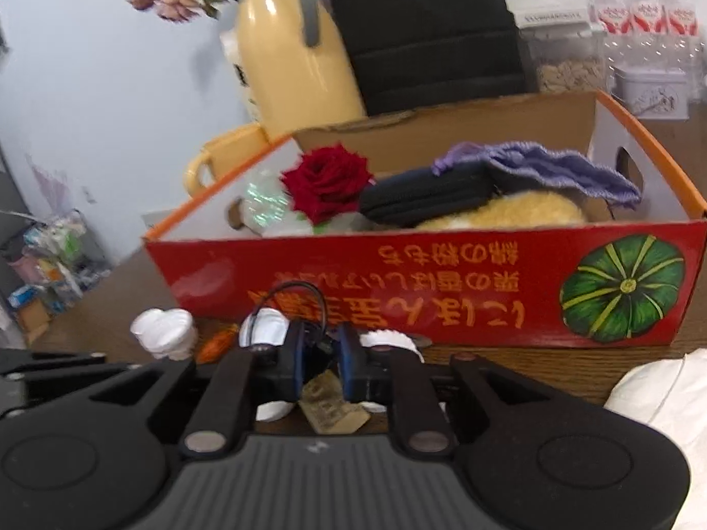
(1) Would lifting the red cardboard box located at (x=615, y=280) straight up in the picture leave it on the right side of the image?
Solution: Yes
(2) Would the red cardboard box located at (x=615, y=280) have to move rightward in the picture to reach its centre?
Solution: No
